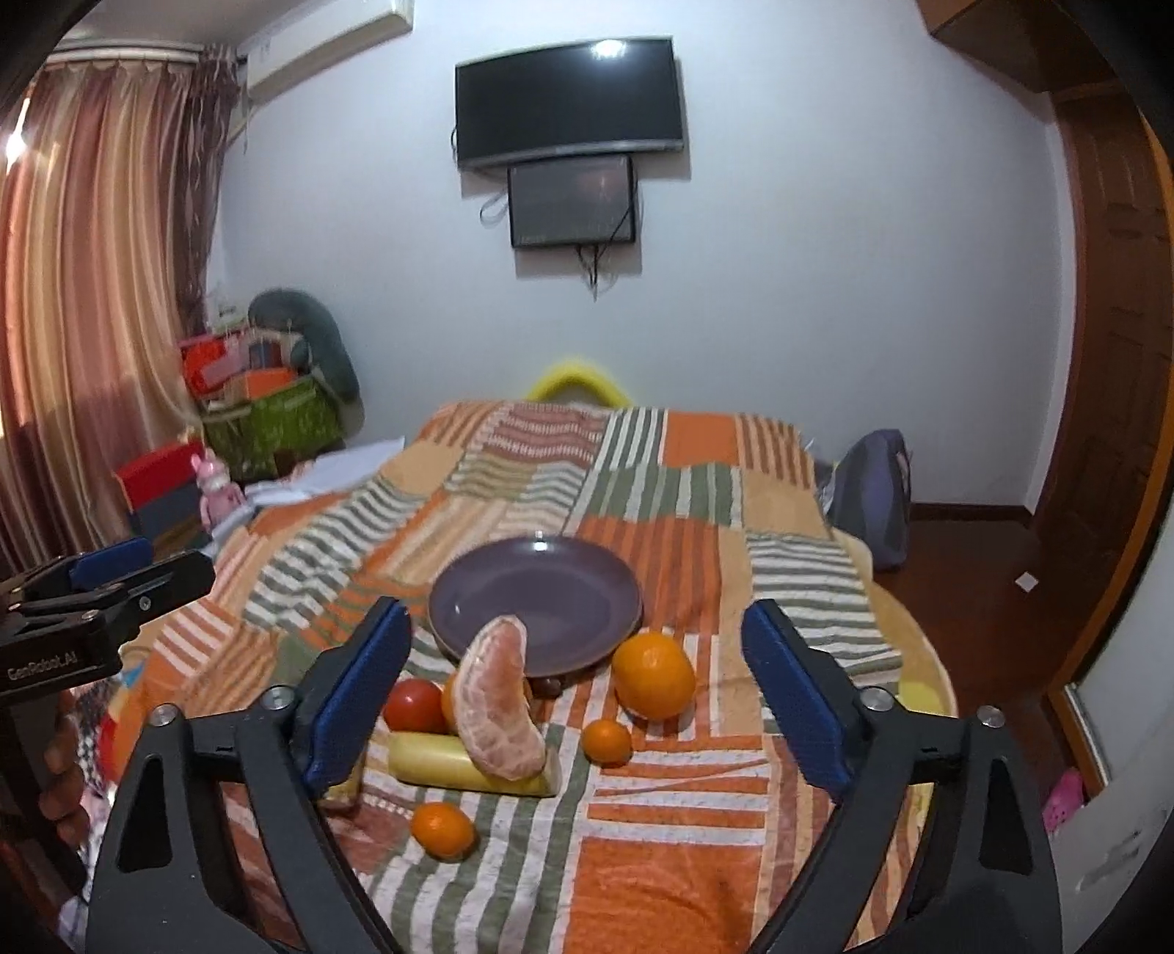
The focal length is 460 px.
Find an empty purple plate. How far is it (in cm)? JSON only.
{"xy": [540, 602], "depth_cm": 40.9}
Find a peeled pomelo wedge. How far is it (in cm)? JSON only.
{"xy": [500, 712], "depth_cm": 24.0}
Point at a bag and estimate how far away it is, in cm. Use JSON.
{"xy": [874, 500], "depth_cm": 120.8}
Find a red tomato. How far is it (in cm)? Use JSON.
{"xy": [412, 707], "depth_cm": 27.0}
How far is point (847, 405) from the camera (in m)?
1.352
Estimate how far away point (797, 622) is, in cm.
36.6
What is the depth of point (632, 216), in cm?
116.9
